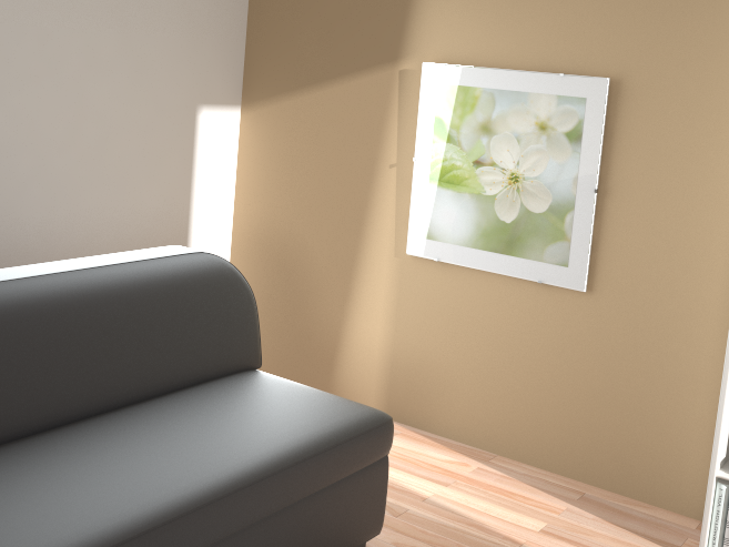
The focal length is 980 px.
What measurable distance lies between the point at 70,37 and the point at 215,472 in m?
2.03

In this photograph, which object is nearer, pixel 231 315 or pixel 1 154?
pixel 231 315

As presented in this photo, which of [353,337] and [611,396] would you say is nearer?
[611,396]

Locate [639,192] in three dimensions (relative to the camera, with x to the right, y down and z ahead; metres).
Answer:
(1.02, -0.30, 3.57)

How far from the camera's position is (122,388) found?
114 inches

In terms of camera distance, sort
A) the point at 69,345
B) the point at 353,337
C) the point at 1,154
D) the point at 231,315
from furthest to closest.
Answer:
the point at 353,337 > the point at 1,154 > the point at 231,315 > the point at 69,345

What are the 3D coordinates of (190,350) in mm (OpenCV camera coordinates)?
(-551, 239, 3140)

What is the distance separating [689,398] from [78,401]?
2134 millimetres

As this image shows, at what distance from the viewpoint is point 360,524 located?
3.06 meters

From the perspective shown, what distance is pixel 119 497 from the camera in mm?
2349

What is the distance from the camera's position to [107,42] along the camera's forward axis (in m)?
3.91

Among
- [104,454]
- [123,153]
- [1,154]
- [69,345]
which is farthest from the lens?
[123,153]

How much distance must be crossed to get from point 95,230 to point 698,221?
238 cm

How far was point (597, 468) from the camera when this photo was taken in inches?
150

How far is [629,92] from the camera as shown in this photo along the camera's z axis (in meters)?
3.54

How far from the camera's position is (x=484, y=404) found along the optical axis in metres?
4.07

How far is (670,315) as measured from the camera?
3.57m

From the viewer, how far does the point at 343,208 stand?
4356mm

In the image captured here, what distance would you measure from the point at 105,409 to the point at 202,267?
0.65 metres

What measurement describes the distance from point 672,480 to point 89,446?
84.6 inches

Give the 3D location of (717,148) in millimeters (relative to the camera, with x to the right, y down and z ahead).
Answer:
(1244, -441, 3391)

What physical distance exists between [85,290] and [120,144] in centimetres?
132

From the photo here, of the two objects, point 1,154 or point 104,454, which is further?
point 1,154
